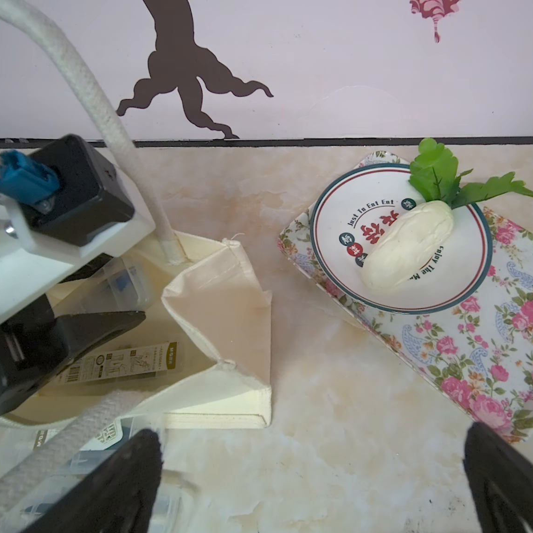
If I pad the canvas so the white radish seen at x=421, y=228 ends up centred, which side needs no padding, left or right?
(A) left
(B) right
A
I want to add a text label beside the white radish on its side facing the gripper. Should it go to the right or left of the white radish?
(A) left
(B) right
A
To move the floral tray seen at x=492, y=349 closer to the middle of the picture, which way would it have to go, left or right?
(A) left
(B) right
A
